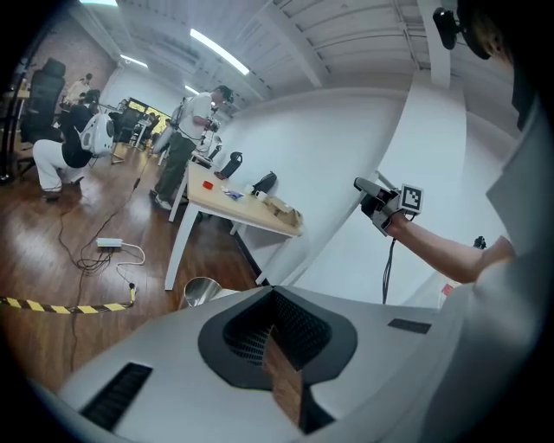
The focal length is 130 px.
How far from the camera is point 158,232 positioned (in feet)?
3.588

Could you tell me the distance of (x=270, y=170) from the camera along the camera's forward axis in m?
1.840

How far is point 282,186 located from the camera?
1.596m

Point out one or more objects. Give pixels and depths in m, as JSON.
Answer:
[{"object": "trash can", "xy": [201, 292], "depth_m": 0.742}]

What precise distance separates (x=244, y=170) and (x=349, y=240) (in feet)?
7.134

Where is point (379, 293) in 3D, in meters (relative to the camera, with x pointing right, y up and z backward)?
(0.584, -0.421, -0.547)

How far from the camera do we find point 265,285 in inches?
53.85

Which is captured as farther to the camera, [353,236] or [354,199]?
[354,199]

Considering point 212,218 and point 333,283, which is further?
point 212,218

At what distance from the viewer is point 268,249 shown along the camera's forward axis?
147.4 cm

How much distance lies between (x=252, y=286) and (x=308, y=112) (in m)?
2.448

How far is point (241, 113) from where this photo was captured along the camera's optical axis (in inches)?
147.83

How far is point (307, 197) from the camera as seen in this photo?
131.3 cm

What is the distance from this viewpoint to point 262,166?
1.996 m

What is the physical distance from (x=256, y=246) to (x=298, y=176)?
995mm

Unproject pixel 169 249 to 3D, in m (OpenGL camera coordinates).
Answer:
(-0.990, -0.301, -1.026)

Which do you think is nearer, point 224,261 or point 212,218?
point 224,261

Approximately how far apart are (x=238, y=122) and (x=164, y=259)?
14.406ft
